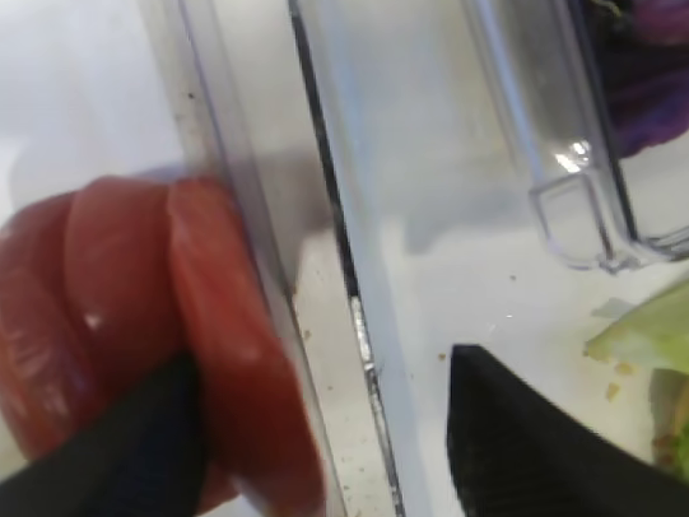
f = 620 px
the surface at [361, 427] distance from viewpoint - 19.1 cm
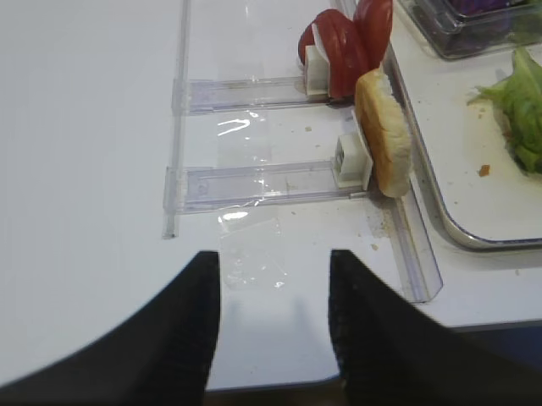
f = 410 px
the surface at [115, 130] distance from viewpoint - 36.2 cm
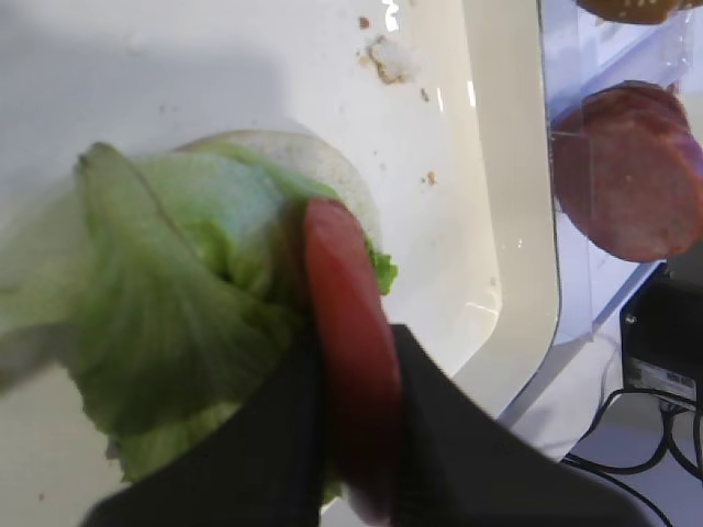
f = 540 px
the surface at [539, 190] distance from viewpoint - 21.4 cm
